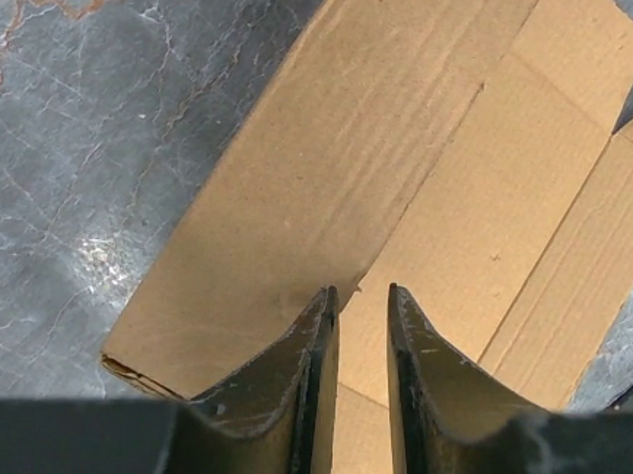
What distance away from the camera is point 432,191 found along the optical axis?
0.834 feet

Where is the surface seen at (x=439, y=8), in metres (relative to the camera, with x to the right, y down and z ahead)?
(0.033, -0.061, 0.148)

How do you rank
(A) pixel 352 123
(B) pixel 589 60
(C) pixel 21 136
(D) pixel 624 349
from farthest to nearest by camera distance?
(D) pixel 624 349
(B) pixel 589 60
(C) pixel 21 136
(A) pixel 352 123

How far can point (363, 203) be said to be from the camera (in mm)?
151

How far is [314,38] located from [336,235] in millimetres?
51

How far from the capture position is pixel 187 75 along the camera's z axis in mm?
231

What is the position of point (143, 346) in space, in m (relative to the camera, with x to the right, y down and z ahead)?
(-0.044, 0.028, 0.150)

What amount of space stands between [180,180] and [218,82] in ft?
0.138

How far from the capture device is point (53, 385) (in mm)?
238

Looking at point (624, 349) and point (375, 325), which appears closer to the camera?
point (375, 325)

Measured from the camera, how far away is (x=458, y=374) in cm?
8.9

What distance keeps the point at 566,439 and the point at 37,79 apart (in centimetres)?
23.4

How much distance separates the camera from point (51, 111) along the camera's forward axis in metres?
0.224

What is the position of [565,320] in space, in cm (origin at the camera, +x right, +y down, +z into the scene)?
(12.2, 4.1, 27.1)

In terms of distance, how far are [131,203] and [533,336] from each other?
0.631ft

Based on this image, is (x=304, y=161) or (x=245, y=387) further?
(x=304, y=161)

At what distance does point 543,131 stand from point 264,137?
16.6 centimetres

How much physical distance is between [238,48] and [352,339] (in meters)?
0.132

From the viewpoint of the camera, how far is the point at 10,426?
35mm

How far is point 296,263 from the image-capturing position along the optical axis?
15.1 centimetres

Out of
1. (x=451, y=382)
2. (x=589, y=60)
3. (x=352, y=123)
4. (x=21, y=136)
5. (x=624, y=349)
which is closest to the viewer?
(x=451, y=382)

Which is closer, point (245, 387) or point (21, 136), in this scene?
point (245, 387)

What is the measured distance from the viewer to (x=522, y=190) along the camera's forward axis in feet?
0.860
